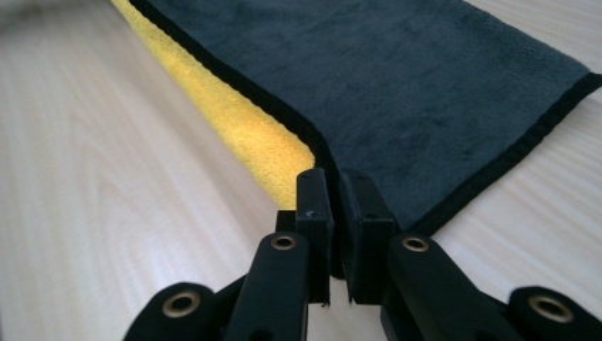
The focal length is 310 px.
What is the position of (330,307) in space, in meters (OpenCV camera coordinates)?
(0.014, 0.065, 0.146)

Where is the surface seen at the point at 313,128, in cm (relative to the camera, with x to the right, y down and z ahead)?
(0.9, -2.7, 19.8)

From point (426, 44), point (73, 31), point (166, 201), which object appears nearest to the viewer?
point (166, 201)

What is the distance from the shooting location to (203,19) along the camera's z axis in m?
0.281

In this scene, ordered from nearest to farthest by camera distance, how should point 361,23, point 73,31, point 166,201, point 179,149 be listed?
1. point 166,201
2. point 179,149
3. point 361,23
4. point 73,31

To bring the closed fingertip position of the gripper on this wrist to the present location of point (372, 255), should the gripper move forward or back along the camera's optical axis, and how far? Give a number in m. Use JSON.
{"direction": "back", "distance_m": 0.037}

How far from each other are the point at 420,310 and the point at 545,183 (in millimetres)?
167

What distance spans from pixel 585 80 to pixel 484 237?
0.139 meters

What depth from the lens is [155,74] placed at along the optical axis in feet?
0.867

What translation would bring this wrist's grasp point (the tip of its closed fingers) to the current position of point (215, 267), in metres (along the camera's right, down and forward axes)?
(-0.054, 0.043, 0.051)

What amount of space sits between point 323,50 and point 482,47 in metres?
0.122

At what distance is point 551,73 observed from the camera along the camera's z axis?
21.2cm

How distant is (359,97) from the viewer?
21.6cm

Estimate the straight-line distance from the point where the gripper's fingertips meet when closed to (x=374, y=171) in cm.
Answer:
7.8

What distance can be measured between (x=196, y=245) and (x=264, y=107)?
0.336ft

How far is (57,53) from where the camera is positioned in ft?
0.983

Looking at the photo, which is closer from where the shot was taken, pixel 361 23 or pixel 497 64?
pixel 497 64

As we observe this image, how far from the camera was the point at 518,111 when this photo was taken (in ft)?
0.649

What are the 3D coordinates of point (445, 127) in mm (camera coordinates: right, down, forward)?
(93, -28, 196)

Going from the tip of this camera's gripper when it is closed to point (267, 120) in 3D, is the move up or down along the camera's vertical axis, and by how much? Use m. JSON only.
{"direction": "up", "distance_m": 0.043}

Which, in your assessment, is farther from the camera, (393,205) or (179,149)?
(179,149)

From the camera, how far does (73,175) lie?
0.209 metres

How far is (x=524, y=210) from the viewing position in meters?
0.164

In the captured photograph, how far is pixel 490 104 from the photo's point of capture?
203 mm

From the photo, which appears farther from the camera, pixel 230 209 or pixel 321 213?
pixel 230 209

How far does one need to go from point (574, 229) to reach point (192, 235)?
20.2cm

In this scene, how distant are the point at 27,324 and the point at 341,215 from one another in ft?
0.579
